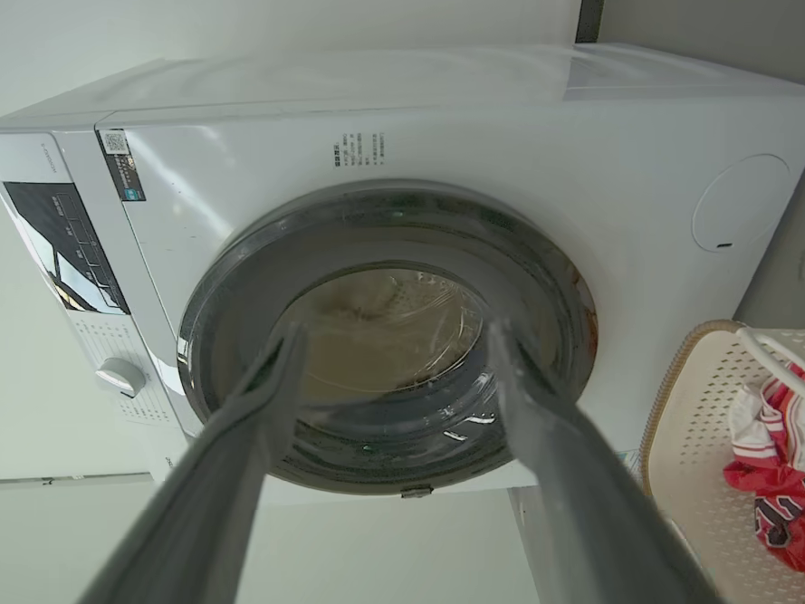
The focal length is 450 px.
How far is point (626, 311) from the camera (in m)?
0.549
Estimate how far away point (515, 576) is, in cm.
132.3
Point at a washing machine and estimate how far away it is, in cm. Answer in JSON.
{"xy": [386, 197], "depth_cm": 40.0}
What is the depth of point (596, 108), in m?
0.407
